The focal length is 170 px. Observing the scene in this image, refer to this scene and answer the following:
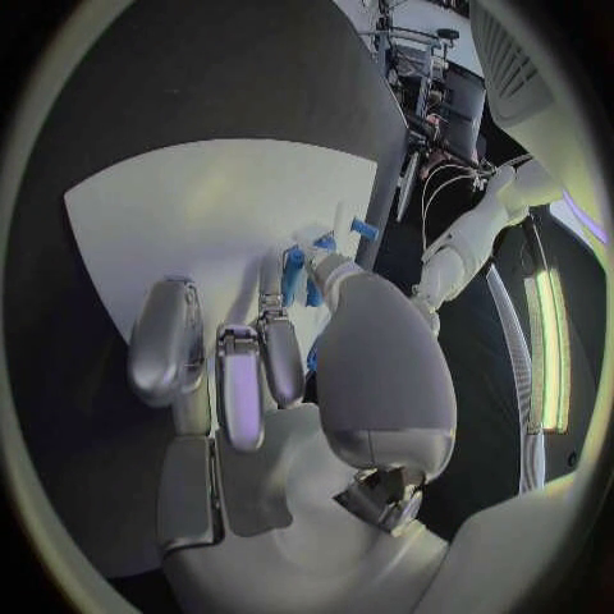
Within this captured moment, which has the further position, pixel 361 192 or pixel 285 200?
pixel 361 192

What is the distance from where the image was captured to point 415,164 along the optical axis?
120.1 cm

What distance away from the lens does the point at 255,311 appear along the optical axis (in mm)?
150

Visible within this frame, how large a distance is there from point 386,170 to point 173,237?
0.478 meters

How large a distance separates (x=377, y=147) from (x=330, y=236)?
0.739 feet

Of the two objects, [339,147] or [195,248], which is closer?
[195,248]

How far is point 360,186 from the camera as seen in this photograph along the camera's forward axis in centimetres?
24.4

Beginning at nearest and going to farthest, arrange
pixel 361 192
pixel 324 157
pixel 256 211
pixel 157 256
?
pixel 157 256, pixel 256 211, pixel 324 157, pixel 361 192

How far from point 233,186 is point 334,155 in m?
0.125

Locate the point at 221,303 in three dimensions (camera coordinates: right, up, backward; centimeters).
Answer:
(-5.8, 0.1, -11.5)

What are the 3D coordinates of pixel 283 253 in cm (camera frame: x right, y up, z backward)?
(-1.7, 3.6, -14.5)

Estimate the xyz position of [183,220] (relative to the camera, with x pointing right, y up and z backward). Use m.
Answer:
(-0.061, 0.035, -0.071)

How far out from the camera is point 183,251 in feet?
0.254

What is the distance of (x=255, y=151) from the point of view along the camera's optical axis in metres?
0.088

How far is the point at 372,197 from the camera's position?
0.335 metres

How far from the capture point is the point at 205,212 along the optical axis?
8.0 centimetres

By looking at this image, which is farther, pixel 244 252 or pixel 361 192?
pixel 361 192

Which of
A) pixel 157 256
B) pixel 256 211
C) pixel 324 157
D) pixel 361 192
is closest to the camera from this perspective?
pixel 157 256

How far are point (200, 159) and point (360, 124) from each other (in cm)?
21.3

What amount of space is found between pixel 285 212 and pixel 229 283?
0.065 metres

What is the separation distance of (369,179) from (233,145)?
276 millimetres

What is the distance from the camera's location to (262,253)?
131 mm

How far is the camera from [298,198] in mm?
139
